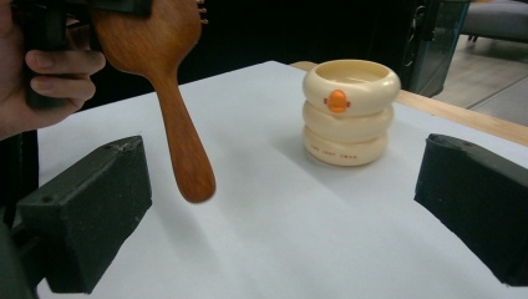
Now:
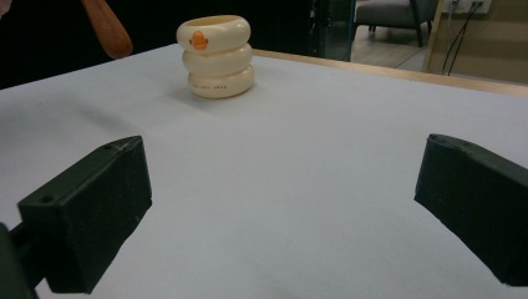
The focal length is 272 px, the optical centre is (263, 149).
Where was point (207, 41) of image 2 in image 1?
[348, 105]
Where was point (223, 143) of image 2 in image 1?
[361, 260]
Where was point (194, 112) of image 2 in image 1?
[311, 185]
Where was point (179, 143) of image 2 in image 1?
[301, 244]
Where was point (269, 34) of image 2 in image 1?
[362, 45]
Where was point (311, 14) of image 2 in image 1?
[413, 23]
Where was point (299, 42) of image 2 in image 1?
[393, 56]
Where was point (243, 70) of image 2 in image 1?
[378, 138]
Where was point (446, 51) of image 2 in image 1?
out of view
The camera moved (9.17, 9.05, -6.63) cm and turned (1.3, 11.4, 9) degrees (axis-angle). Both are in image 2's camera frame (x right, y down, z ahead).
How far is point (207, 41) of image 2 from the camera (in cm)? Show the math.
Match in image 1: (348, 105)
Lens distortion: small
Without the rotation = (348, 105) rotated by (-1.3, -11.4, -9) degrees = (284, 105)
Shift in x = 284 - 207 = 77 px
Pixels from centre = 284 - 263 = 21 px
Depth = (focal length · move right - pixels from centre · move ahead) / shift = (272 · 9.17 - 21 · (-6.63)) / 77 = (2494.24 - (-139.23)) / 77 = 2633.47 / 77 = 34.2 cm
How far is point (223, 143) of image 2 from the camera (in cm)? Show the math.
Match in image 1: (361, 260)
Lens distortion: small
Without the rotation = (361, 260) rotated by (-1.3, -11.4, -9) degrees = (320, 249)
Shift in y = 249 - 143 = 106 px
Pixels from centre = 249 - 149 = 100 px
Depth = (focal length · move down - pixels from centre · move ahead) / shift = (272 · 9.05 - 100 · (-6.63)) / 106 = (2461.6 - (-663)) / 106 = 3124.6 / 106 = 29.5 cm
